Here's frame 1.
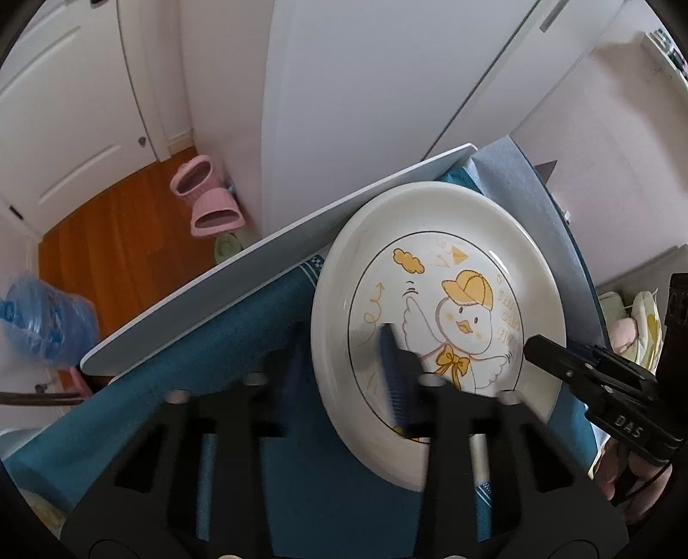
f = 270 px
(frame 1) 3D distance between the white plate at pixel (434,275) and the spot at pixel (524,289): 76 millimeters
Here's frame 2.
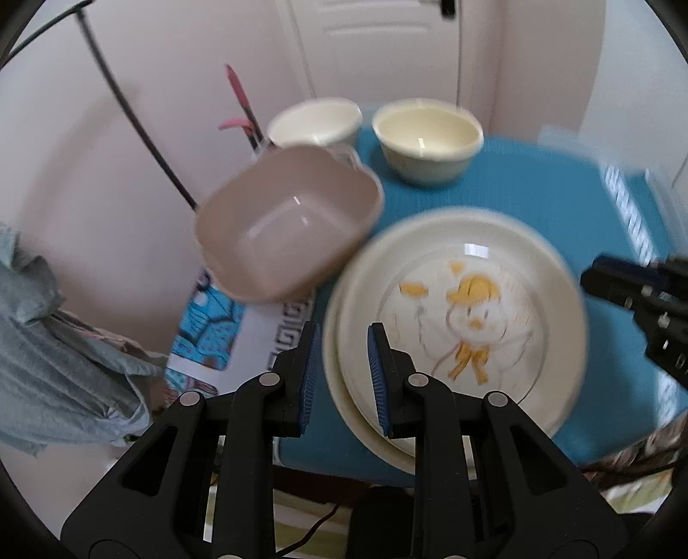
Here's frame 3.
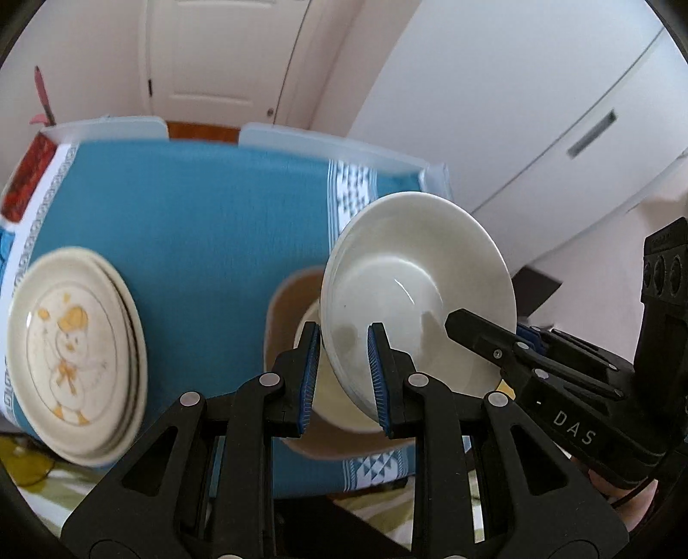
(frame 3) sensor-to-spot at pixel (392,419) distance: 68 millimeters
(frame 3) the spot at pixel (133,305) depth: 172 millimeters
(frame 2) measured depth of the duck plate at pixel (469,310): 187 millimeters
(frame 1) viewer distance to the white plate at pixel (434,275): 163 millimeters
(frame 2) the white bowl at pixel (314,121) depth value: 337 millimeters
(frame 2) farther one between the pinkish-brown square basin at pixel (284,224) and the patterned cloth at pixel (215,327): the pinkish-brown square basin
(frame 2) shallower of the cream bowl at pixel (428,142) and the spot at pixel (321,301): the spot at pixel (321,301)
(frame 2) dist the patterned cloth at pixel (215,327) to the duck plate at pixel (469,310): 230 millimeters
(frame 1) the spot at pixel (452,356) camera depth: 154 millimeters
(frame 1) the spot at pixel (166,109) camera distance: 620 millimeters
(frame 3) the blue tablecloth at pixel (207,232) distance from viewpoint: 251 millimeters
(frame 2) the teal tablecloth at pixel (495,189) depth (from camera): 281 millimeters
